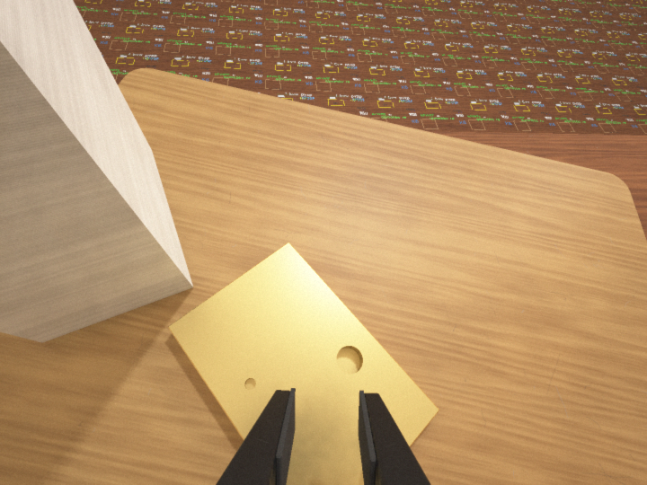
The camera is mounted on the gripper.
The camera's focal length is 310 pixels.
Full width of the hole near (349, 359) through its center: 0.013 metres
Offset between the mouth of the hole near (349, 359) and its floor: 0.007 metres
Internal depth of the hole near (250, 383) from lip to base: 0.003 metres
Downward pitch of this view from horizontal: 62°
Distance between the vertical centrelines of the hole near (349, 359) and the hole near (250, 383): 0.048 metres
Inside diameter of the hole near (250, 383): 0.005 metres
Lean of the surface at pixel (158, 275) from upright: 0°
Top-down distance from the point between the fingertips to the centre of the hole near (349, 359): 0.026 metres
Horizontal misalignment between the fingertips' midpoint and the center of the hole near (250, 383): 0.032 metres
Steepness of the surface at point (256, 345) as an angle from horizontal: 0°
